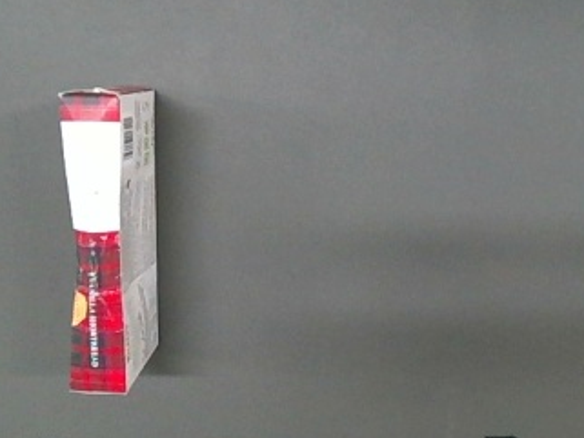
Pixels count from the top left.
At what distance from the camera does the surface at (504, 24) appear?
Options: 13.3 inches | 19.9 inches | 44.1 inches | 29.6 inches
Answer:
19.9 inches
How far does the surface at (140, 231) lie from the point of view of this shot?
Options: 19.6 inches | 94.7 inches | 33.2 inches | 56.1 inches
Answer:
19.6 inches
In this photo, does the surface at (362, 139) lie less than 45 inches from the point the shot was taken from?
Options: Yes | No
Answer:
Yes
